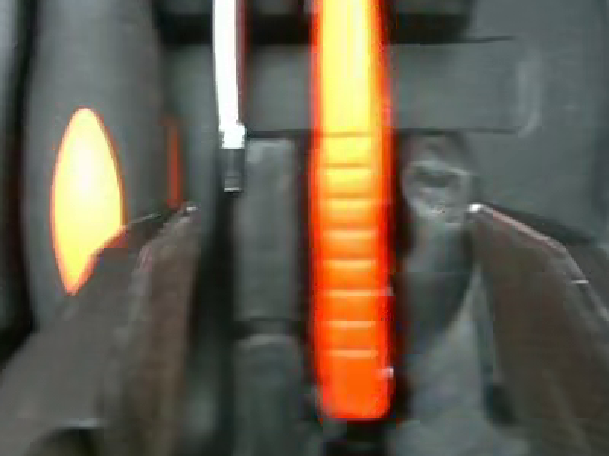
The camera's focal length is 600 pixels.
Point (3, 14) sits 10 cm from the camera.
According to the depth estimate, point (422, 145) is 11 cm from the camera.
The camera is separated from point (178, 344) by 9 cm.
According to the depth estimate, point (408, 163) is 11 cm from the camera.
